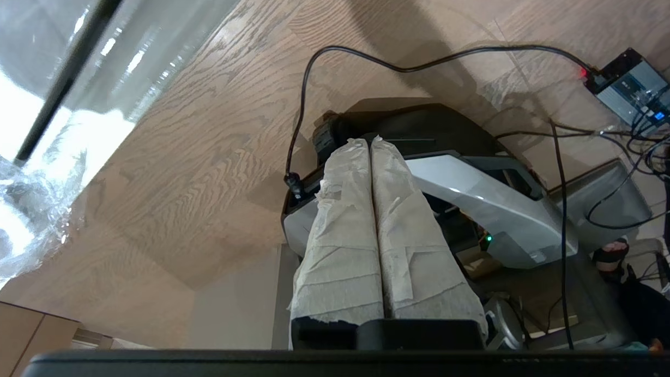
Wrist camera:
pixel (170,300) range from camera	48.3 cm
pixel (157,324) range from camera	52.4 cm
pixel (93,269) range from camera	43.5 cm
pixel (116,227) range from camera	38.9 cm
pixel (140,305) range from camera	49.0 cm
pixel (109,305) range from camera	48.8 cm
